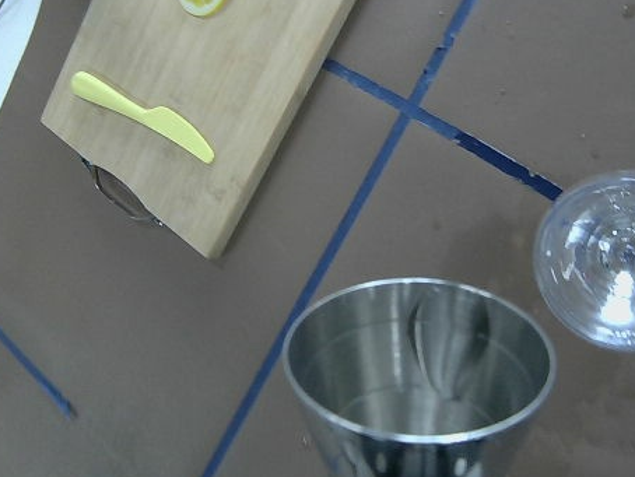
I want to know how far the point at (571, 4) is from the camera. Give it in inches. About 16.7 inches from the camera.
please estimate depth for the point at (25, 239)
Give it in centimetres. Looks like 67.3 centimetres.
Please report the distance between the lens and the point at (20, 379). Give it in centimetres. It's about 67.5 centimetres away.
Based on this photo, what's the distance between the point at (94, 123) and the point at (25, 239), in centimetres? Straight line: 15.3 centimetres.
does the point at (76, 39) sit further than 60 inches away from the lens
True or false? false
